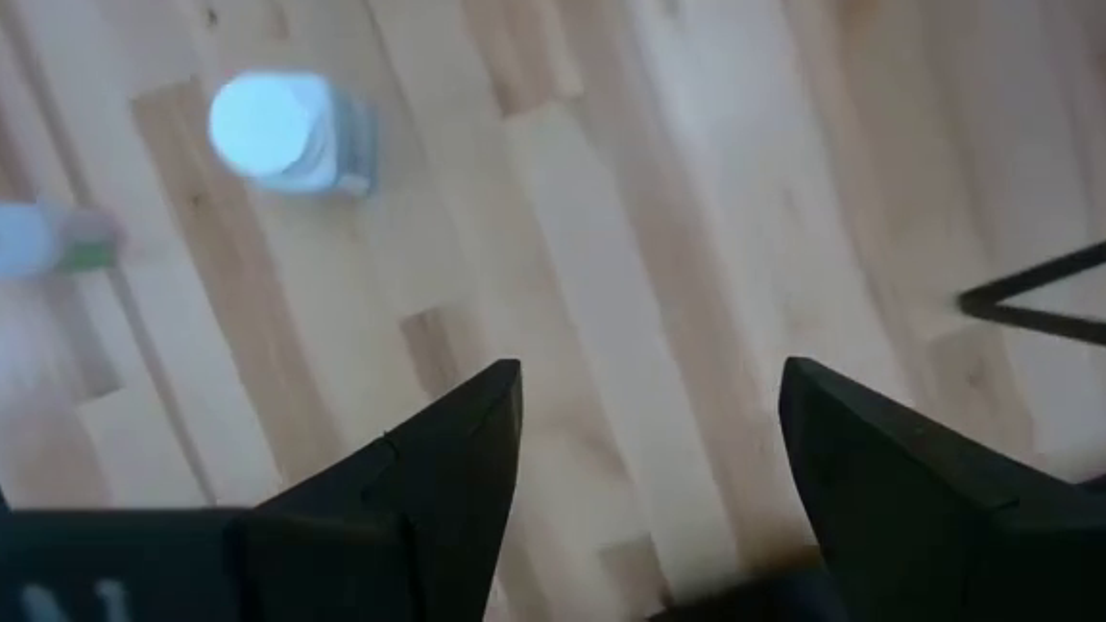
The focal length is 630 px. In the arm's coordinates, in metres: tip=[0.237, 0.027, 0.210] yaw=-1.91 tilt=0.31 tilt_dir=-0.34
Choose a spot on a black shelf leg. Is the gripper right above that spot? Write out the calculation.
Black shelf leg: at (1078, 327)
Spot straight below the gripper: (618, 296)
Offset right in the image ≈ 0.254 m
Offset up in the image ≈ -0.017 m
Image right, in the arm's axes = (cos(yaw), sin(yaw)) = (cos(-1.91), sin(-1.91)) = (-0.333, -0.943)
Image up, in the arm's axes = (-sin(yaw), cos(yaw)) = (0.943, -0.333)
Move = offset right × image right + offset up × image up = 0.254 × (-0.333, -0.943) + (-0.017) × (0.943, -0.333) = (-0.101, -0.234) m
New position = tip + move = (0.237, 0.027) + (-0.101, -0.234) = (0.136, -0.207) m
Distance to move = √((-0.101)² + (-0.234)²) = 0.255 m
Lined up (within 0.02 m)? 0.255 ≥ 0.02, so no
